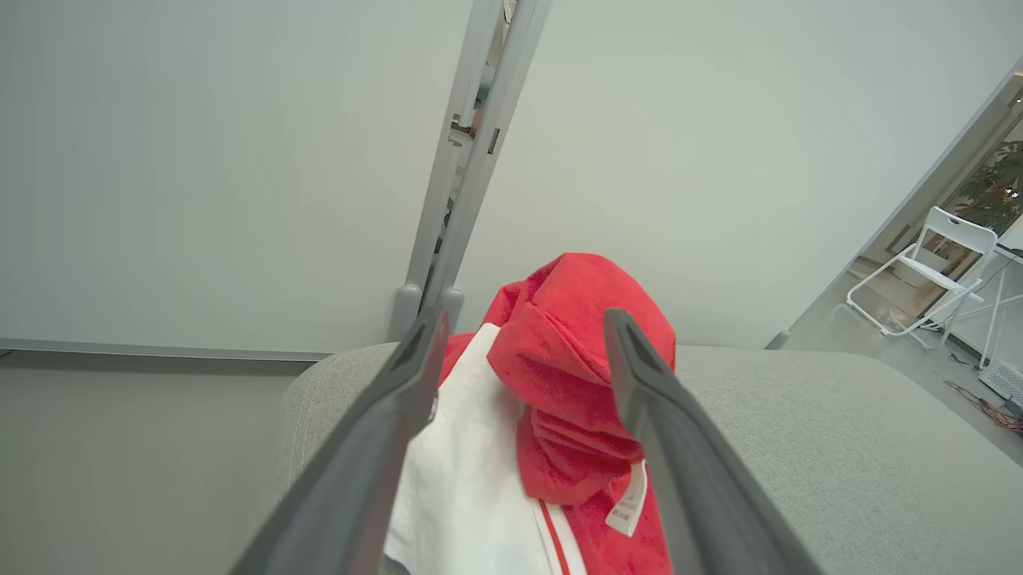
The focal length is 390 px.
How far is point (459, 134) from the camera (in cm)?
51.7
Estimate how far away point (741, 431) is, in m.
0.396
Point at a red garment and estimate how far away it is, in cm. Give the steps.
Location: (580, 450)
Endpoints: (579, 254), (579, 548)
Span in the image = 548 − 254 = 294 px
True span ≈ 14.9 cm
Depth = focal length × true span ÷ span in the image = 390 × 14.9 ÷ 294 = 19.8 cm
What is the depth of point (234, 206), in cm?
48.3
